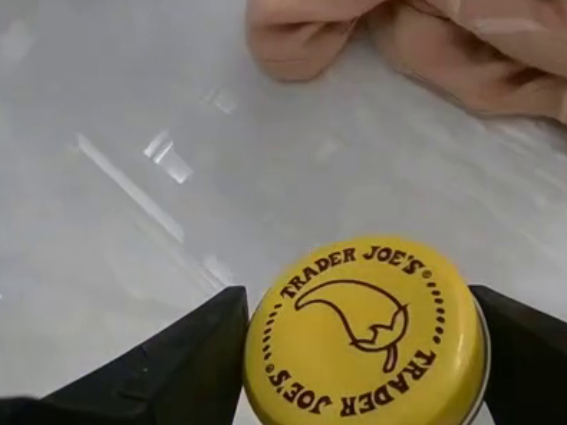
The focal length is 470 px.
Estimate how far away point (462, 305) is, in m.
0.084
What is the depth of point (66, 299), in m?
0.286
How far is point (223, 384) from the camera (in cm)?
8.4
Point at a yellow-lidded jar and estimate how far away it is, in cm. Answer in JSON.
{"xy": [368, 352], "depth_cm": 8.3}
